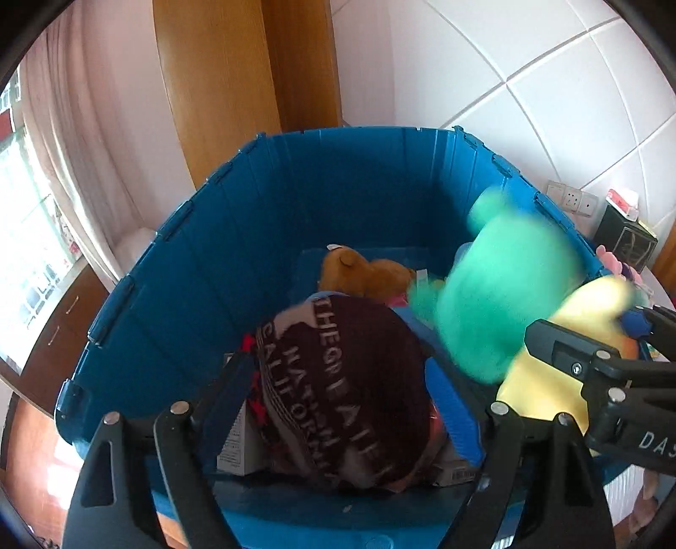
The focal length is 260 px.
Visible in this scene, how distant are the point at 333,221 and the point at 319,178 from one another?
10.7 centimetres

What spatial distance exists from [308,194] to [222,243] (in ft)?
0.972

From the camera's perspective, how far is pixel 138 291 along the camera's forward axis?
0.543 feet

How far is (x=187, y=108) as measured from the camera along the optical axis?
0.444 m

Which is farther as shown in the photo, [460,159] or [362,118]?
[362,118]

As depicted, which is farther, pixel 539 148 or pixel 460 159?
pixel 539 148

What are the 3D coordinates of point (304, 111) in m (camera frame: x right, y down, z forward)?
(-0.074, -0.382, 0.477)

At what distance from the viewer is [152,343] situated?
174 millimetres

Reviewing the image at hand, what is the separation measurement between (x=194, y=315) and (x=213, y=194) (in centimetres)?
15.0

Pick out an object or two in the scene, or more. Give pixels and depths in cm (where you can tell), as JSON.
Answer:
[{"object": "brown plush", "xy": [363, 275], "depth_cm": 41.5}, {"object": "dark red knit hat", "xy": [347, 380]}, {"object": "blue bin", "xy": [220, 237], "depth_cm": 29.1}]

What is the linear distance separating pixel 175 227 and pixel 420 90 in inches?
24.27

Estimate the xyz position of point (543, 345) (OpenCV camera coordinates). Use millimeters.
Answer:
(95, 28, 90)

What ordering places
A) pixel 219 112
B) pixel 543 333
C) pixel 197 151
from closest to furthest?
pixel 543 333
pixel 219 112
pixel 197 151

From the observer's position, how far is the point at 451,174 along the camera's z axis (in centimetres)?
43.9

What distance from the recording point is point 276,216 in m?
0.472

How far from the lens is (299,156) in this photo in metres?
0.483

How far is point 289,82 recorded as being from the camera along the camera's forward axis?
42.6 centimetres

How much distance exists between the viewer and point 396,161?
0.477 metres
